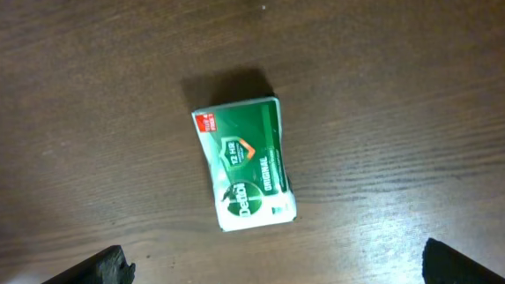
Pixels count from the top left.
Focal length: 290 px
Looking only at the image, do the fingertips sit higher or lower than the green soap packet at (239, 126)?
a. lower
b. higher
a

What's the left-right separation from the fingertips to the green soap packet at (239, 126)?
left: 0.015 m

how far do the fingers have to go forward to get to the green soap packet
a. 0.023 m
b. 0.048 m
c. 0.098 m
c

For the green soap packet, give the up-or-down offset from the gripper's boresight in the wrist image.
up: 0.014 m

